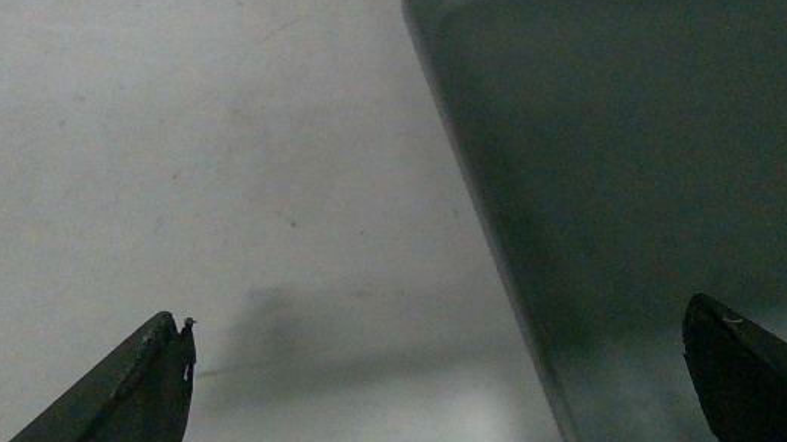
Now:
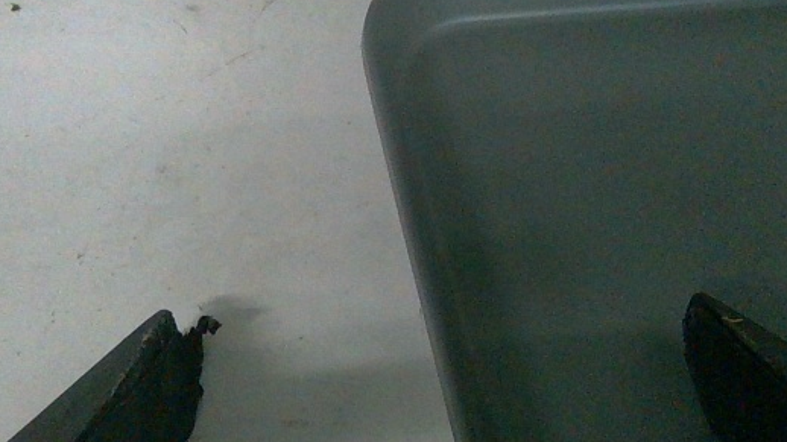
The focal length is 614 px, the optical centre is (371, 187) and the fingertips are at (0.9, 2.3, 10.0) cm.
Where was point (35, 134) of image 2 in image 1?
[117, 94]
